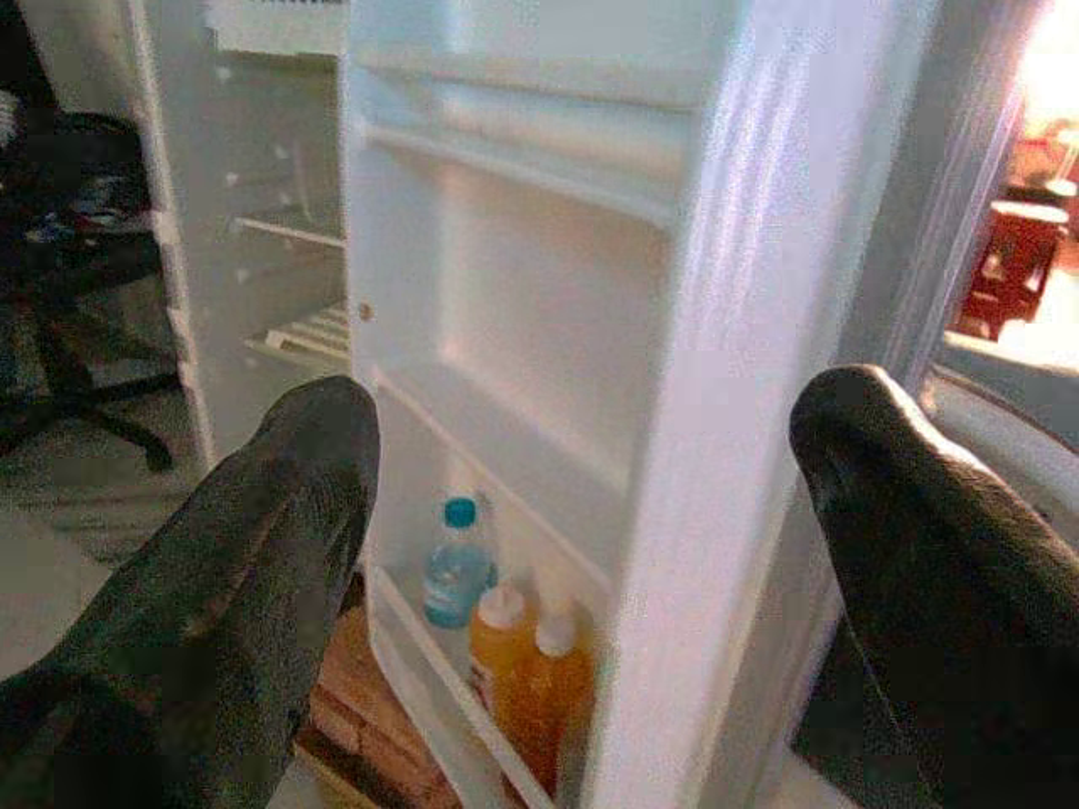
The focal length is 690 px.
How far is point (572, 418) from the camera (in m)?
0.447
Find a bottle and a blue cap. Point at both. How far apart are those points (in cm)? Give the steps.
Bottle: pixel (459, 572), depth ≈ 59.6 cm
Blue cap: pixel (459, 513), depth ≈ 57.1 cm
Difference in the image plane ≈ 5.6 cm
Depth difference = 59.6 − 57.1 = 2.5 cm
Total distance = √(difference in the image plane² + depth difference²) = √(5.6² + 2.5²) = 6.1 cm
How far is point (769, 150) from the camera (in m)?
0.216
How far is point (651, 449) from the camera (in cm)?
26.0
